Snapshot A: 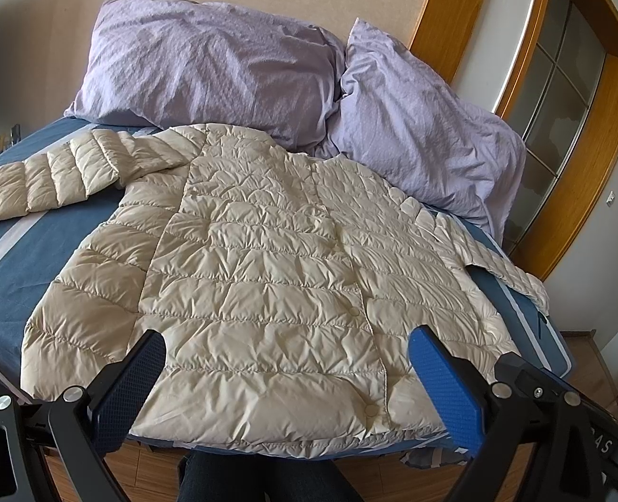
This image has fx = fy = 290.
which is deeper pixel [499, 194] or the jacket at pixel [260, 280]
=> My answer is pixel [499, 194].
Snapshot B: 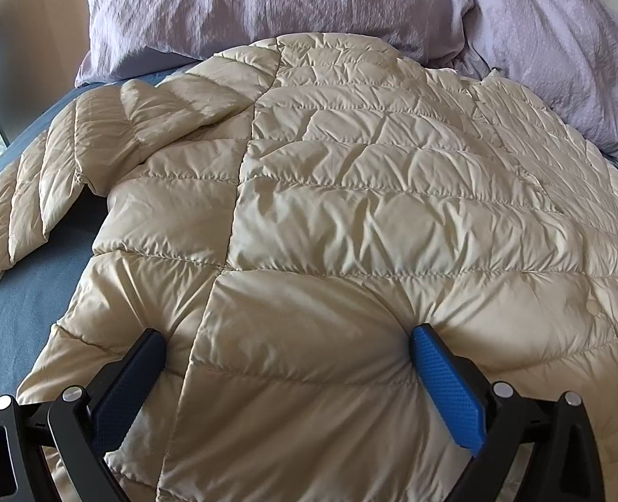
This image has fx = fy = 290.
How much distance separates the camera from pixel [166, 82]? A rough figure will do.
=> Close to 216mm.
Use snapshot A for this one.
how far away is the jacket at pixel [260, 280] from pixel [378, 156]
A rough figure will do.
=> Around 472mm.
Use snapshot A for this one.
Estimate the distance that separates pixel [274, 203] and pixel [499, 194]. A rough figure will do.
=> Close to 705mm.
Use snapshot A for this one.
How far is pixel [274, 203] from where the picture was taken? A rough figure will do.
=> Approximately 378mm.
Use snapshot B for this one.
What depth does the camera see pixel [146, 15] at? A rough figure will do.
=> It's 239mm away.
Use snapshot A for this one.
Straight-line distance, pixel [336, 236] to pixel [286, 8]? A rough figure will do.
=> Close to 595mm.
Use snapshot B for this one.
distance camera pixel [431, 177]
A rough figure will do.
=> About 138mm.
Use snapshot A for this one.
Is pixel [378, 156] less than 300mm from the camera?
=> no
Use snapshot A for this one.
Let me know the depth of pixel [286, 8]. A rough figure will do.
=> It's roughly 529mm from the lens.
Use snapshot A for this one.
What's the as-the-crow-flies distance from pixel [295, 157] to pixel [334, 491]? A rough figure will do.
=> The distance is about 580mm.
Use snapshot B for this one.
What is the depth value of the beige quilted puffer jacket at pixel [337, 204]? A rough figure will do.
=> It's roughly 123mm from the lens.
